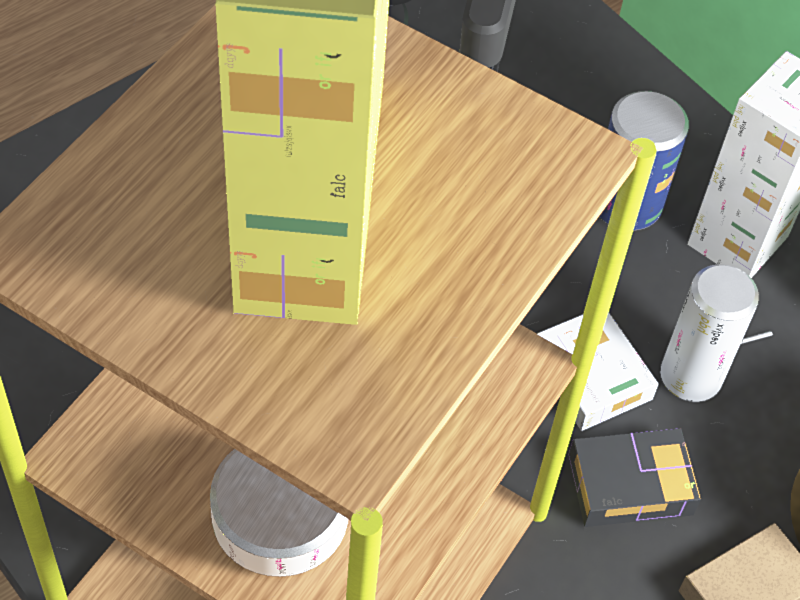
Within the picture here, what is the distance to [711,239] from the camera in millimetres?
1386

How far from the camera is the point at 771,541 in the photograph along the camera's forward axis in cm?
122.0

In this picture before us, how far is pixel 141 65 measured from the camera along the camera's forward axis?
2.435m

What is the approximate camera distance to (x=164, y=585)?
1.192 metres

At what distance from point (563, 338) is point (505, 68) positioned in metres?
0.330

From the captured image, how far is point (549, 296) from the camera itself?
137.4 cm

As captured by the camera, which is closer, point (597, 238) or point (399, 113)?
point (399, 113)

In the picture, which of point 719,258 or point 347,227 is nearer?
point 347,227

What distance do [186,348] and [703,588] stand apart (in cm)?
56.7

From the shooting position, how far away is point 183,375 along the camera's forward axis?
0.775 metres

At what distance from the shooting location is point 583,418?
1284 mm

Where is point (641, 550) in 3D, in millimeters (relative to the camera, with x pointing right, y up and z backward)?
(192, -199, -1242)

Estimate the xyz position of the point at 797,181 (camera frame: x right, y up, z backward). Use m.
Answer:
(0.330, 0.098, -1.300)

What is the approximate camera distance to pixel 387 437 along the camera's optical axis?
762 mm

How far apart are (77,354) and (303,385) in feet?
1.910

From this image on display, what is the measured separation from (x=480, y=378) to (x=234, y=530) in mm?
207

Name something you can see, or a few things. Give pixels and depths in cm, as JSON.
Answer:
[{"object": "box", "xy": [633, 477], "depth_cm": 124.5}]
